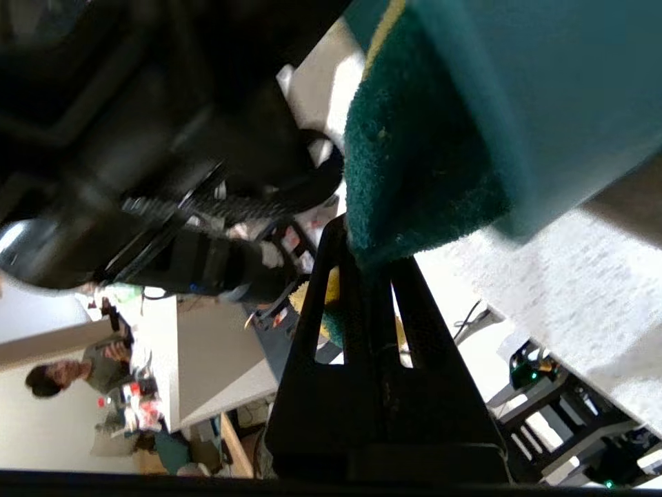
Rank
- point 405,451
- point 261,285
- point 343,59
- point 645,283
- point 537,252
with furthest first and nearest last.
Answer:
point 261,285
point 343,59
point 537,252
point 645,283
point 405,451

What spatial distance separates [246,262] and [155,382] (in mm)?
1349

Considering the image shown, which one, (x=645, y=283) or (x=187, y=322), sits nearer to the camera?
(x=645, y=283)

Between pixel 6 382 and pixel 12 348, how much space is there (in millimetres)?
237

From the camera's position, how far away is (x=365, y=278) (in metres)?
0.104

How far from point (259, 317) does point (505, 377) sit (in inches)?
29.12

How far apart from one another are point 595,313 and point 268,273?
36.7 centimetres

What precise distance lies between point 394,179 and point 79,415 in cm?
394.0

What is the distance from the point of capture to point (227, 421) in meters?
1.794

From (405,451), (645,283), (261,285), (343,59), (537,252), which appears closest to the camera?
(405,451)

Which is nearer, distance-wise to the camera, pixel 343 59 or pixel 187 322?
pixel 343 59

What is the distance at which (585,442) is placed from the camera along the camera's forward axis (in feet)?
2.802

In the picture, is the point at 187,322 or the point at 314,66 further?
the point at 187,322

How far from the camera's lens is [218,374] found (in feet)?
5.520

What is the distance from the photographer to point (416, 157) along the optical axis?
3.81 inches

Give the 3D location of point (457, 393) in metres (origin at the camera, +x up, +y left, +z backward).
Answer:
(-0.026, -0.023, -0.081)

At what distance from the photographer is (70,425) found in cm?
324.5

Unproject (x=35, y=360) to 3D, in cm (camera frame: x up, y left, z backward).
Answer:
(-79.6, 210.1, -305.1)

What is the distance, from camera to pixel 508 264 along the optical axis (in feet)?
1.031

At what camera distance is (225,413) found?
179.4cm

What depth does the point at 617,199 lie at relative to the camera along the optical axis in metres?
0.267

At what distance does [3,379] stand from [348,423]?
12.428 feet

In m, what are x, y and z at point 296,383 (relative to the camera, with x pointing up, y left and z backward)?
(-0.024, 0.006, -0.079)
